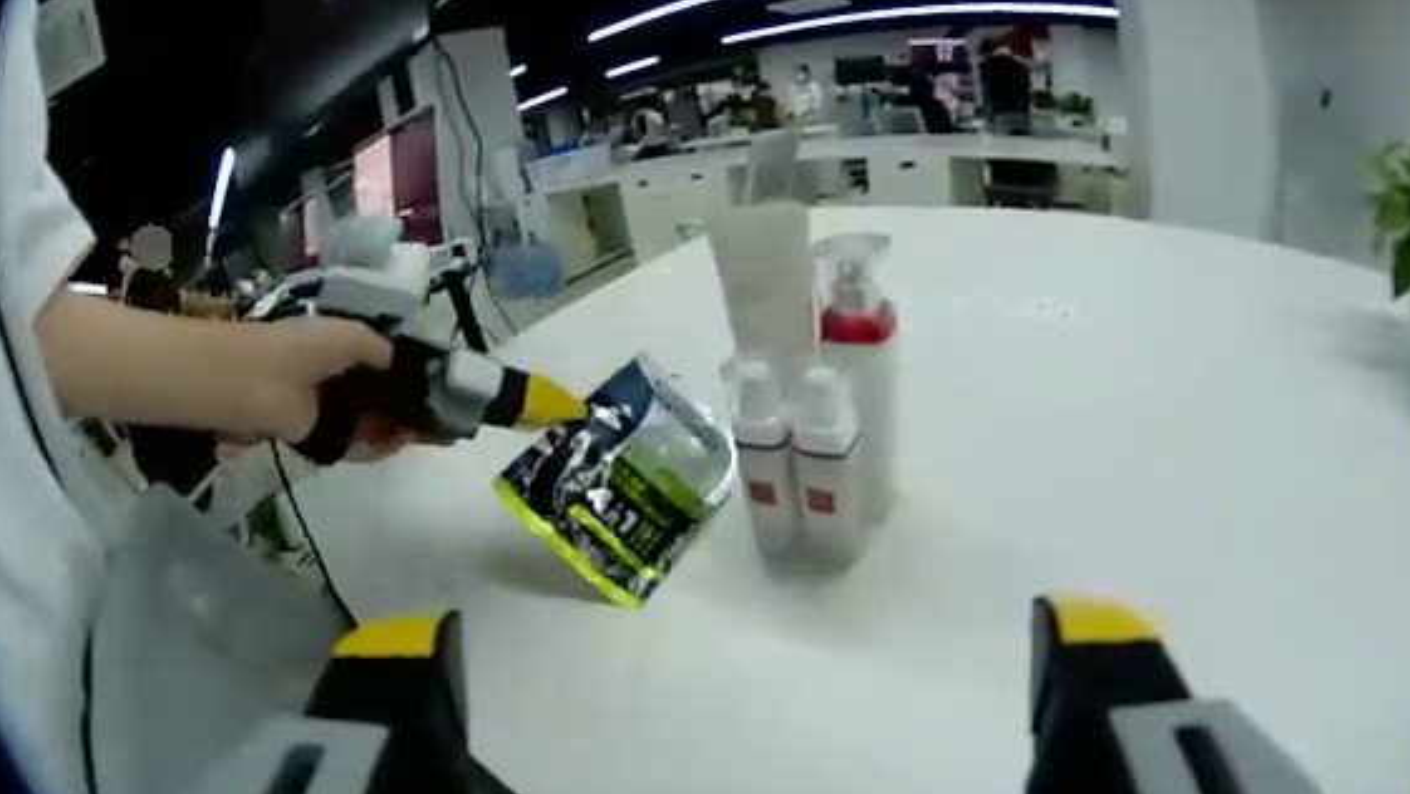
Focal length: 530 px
1. Does the width of the bottle at pixel (828, 415) exceed 10 mm?
yes
2. Give me the depth of the bottle at pixel (828, 415). Report lengths in mm.
239
